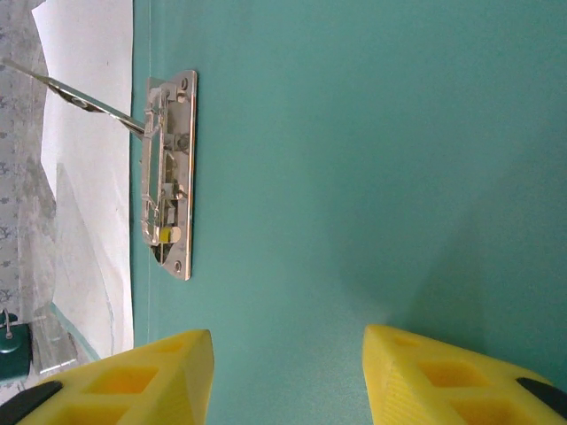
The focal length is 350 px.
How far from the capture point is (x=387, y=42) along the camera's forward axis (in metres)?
0.091

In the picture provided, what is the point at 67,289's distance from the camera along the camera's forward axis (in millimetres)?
349

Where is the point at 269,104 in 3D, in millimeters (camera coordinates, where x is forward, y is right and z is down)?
(124, -5, -39)

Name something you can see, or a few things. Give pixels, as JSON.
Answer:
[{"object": "raised clip lever", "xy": [80, 99]}]

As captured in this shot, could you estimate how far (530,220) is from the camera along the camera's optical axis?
0.229ft

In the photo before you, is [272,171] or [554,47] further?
[272,171]

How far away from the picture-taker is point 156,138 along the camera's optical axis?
0.537 feet

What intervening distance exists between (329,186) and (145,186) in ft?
0.338

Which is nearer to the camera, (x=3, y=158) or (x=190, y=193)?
(x=190, y=193)

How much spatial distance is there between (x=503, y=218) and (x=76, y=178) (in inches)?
13.22

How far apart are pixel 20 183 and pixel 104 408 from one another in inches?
24.45

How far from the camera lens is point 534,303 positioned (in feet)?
0.228

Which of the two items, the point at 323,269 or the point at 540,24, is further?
the point at 323,269

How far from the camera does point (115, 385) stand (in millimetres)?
70

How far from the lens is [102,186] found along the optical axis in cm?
25.8

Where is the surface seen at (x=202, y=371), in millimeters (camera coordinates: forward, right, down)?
(83, -20, 38)

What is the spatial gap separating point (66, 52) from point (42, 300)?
1.047ft

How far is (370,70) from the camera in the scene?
0.310 feet
